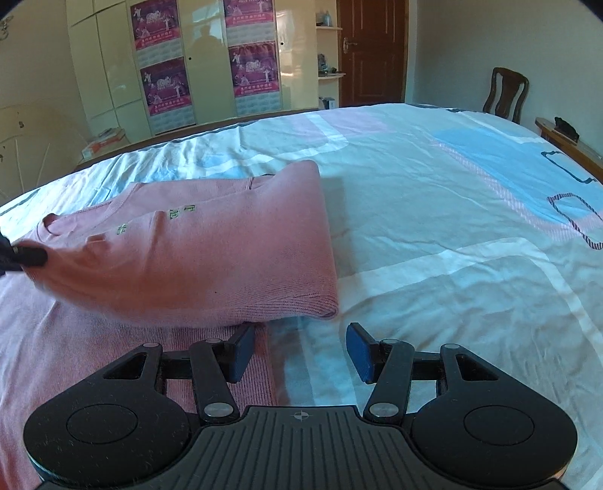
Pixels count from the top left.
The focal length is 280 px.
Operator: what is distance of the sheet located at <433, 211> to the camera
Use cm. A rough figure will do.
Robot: approx. 25 cm
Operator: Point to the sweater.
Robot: <211, 256>
